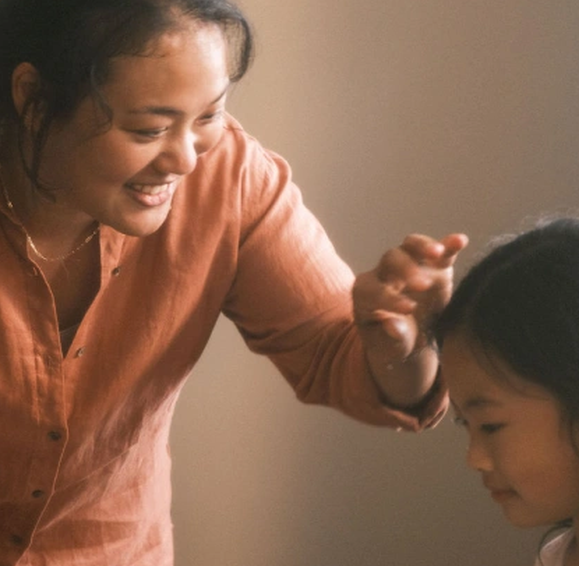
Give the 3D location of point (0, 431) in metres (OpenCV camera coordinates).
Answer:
(-0.33, 0.17, 1.44)

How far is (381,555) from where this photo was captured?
8.06 feet

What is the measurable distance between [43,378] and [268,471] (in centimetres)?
104

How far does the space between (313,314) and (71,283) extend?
0.97 ft

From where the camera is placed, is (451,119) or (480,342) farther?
(451,119)

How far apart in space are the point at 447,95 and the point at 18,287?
47.3 inches

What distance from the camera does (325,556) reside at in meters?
2.45

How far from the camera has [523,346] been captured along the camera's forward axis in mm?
1228

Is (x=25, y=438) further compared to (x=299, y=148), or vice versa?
(x=299, y=148)

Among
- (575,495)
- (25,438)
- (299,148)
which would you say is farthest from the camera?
(299,148)

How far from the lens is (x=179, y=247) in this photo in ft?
5.01

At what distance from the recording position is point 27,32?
1.41 m

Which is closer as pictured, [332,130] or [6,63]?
[6,63]

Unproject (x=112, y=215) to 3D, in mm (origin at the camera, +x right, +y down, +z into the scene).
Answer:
(-190, -72, 1362)

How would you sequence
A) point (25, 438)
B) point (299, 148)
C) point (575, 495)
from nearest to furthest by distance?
point (575, 495) < point (25, 438) < point (299, 148)

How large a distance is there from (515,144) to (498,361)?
4.16ft

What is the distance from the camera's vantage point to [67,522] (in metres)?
1.54

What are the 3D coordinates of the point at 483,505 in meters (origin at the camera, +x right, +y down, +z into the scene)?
(0.38, 0.43, 2.47)

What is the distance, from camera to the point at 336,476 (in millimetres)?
2438

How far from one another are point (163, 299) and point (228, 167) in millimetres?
180

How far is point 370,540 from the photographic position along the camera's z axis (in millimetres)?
2451

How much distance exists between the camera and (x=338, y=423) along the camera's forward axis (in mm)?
2433

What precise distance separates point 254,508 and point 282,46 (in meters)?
0.88
